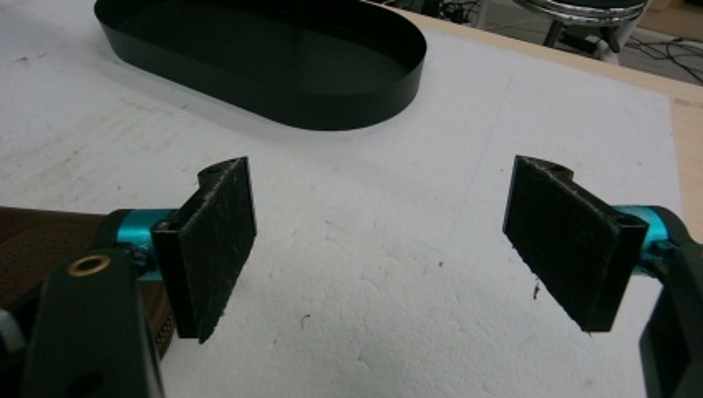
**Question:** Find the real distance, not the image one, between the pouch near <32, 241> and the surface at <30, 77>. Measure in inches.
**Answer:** 8.2 inches

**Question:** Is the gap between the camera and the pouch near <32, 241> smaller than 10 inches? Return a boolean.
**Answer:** true

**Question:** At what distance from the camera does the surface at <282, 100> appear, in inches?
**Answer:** 9.5 inches

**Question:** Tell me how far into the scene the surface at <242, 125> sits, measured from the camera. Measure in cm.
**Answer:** 25.4 centimeters

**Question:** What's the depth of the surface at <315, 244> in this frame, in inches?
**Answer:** 7.6 inches

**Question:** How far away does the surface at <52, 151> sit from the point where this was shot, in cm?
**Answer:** 22.9 centimeters

